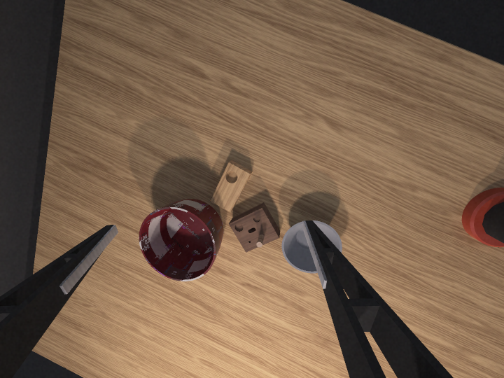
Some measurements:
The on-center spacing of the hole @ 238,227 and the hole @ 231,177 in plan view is 3.5 inches.
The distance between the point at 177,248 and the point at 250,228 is 6.6 inches.
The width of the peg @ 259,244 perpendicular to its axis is 0.4 inches.
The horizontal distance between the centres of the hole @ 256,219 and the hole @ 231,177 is 3.3 inches.
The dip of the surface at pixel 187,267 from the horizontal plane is 84 degrees.
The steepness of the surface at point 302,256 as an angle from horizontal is 58 degrees.
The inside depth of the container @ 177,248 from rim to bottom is 2.8 inches.
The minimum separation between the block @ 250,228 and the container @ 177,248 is 0.7 inches.
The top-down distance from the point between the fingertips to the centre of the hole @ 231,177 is 2.5 inches.
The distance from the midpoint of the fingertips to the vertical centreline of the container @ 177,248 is 7.7 inches.
